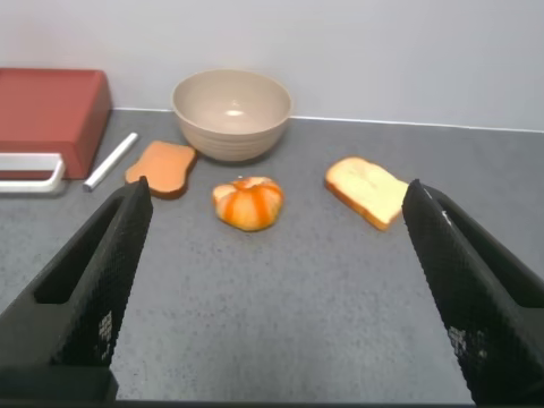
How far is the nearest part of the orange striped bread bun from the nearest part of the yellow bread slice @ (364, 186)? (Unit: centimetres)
Approximately 9 centimeters.
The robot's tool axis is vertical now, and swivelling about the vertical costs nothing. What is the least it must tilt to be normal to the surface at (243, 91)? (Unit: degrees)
Approximately 64 deg.
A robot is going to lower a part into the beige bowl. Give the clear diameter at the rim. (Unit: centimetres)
Approximately 19 centimeters.
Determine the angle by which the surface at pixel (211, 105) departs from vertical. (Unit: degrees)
Approximately 37 deg.
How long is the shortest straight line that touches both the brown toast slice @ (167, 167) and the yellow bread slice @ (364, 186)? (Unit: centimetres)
Approximately 21 centimeters.
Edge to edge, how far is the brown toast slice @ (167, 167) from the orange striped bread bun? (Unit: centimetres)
Approximately 4 centimeters.
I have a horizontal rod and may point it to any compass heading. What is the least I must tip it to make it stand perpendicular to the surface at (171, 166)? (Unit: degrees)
Approximately 89 deg.
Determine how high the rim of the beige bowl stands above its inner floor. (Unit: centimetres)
Approximately 8 centimeters.
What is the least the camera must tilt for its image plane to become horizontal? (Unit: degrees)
Approximately 44 deg.
